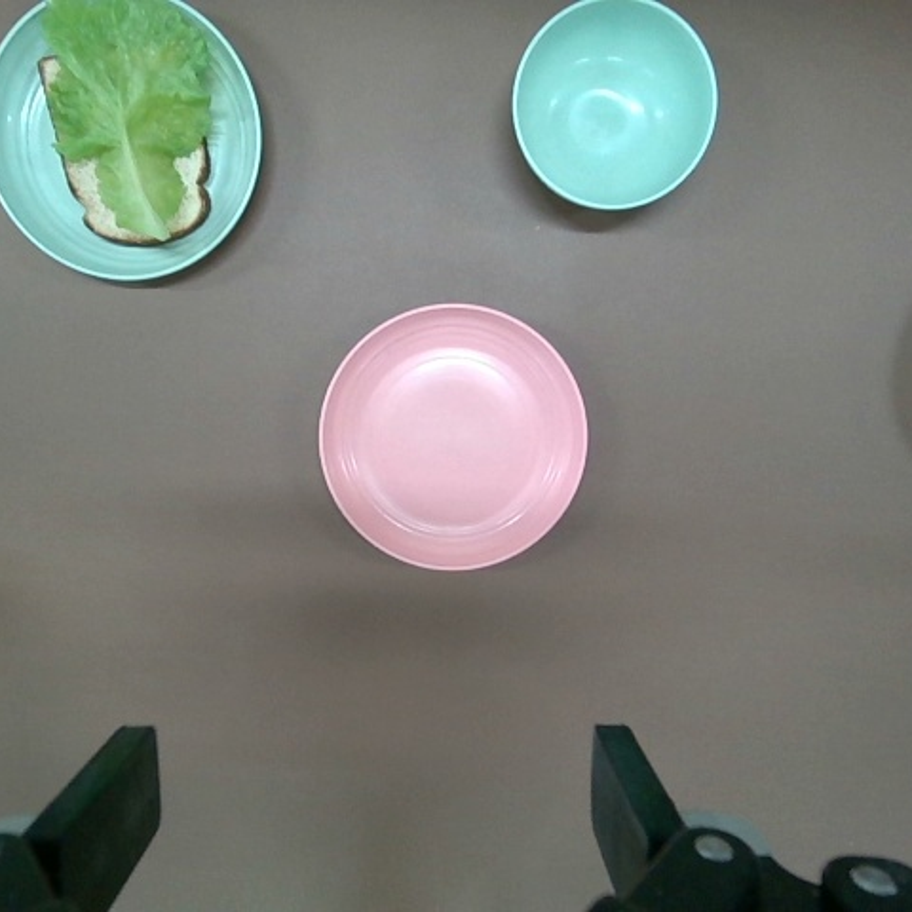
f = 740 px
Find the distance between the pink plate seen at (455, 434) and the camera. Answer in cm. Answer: 56 cm
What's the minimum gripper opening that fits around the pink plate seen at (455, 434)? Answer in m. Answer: 0.20 m
